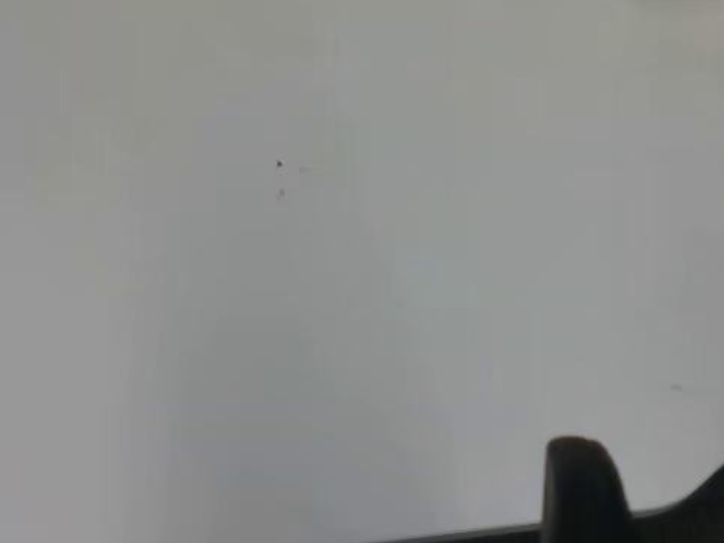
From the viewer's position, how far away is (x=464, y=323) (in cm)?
51.9

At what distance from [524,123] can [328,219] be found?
13.9cm

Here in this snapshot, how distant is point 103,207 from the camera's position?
57.4cm

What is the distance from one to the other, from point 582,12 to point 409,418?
0.31 meters

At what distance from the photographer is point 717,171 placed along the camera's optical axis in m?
0.55

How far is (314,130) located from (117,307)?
6.44 inches

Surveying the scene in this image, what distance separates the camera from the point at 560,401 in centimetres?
49.2

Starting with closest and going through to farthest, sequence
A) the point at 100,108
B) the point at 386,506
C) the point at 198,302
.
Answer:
the point at 386,506 → the point at 198,302 → the point at 100,108

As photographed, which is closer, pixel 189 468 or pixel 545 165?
pixel 189 468

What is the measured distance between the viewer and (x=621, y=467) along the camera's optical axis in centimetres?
47.3

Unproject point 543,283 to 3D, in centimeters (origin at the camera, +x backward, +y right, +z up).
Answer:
(-52.6, 10.5, -0.7)

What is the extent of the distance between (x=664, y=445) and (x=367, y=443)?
0.518 feet

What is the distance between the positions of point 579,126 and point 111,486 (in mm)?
348

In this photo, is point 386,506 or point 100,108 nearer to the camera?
point 386,506

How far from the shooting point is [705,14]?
0.61 m

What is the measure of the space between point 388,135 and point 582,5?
0.17 m

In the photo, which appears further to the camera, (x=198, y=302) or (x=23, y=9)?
(x=23, y=9)

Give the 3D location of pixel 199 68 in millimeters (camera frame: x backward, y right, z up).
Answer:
(-618, -106, 134)

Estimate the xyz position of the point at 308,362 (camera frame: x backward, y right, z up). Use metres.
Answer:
(-0.516, -0.030, -0.051)

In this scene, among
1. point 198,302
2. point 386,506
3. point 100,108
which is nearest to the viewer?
point 386,506

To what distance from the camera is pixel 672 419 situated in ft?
1.58

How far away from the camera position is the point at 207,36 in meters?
0.63

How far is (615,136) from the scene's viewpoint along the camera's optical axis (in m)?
0.57
